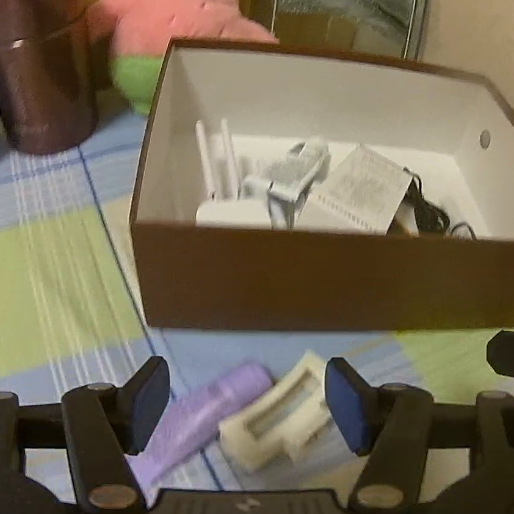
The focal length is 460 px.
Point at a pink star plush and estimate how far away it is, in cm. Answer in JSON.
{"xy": [193, 1], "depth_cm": 41.0}
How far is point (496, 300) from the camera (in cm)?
31.8
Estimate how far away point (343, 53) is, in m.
0.408
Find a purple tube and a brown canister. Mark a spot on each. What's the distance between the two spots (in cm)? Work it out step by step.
Purple tube: pixel (190, 420), depth ≈ 27.5 cm
Brown canister: pixel (31, 7), depth ≈ 32.8 cm
Difference across the image ≈ 36.2 cm
Depth difference = 32.8 − 27.5 = 5.3 cm
Straight-line distance = √(difference across the image² + depth difference²) = √(36.2² + 5.3²) = 36.6 cm
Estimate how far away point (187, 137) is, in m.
0.473
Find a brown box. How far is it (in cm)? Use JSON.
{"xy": [200, 277], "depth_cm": 28.1}
